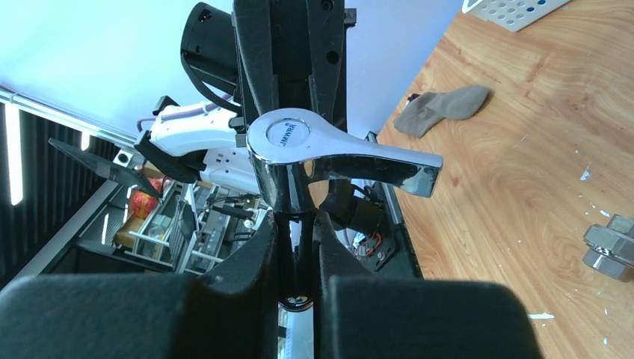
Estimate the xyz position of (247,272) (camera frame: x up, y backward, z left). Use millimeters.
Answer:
(-24, -80, 17)

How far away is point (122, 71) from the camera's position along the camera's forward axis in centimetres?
75.9

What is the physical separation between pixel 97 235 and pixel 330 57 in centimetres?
513.0

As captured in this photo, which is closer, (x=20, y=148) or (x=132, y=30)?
(x=132, y=30)

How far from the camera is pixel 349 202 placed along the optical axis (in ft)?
1.890

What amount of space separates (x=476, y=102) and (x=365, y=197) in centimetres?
27.3

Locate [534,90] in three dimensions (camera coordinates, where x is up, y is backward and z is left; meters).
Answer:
(0.106, -0.387, -0.268)

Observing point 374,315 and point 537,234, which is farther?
point 537,234

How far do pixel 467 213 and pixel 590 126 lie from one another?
0.159 meters

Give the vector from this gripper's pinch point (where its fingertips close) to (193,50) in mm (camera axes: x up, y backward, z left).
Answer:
(126, -118, 95)

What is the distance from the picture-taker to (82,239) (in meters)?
4.249

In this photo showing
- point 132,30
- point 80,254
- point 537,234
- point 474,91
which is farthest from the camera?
point 80,254

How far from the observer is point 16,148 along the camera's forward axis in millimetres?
2688

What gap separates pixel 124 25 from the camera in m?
0.697

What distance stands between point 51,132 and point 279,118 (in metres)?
3.958

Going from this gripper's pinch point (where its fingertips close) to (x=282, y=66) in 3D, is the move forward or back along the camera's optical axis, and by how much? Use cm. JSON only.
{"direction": "forward", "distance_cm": 4.7}

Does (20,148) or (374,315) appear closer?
(374,315)

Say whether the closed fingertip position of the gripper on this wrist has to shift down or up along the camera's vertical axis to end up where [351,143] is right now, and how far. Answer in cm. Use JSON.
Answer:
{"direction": "up", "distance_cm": 3.1}

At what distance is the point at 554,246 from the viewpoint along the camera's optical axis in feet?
0.968

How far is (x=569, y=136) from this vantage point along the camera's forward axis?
1.058 ft

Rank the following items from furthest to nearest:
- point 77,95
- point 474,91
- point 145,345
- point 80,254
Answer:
point 80,254 > point 77,95 > point 474,91 > point 145,345

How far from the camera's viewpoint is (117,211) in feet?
14.504

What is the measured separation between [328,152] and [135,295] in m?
0.078

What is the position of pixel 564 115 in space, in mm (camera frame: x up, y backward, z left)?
(66, -336, -265)

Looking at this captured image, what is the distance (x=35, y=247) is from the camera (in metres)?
3.740

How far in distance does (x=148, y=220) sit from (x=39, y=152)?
1.495 meters

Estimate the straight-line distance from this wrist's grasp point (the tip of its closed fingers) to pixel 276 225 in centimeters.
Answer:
2.8
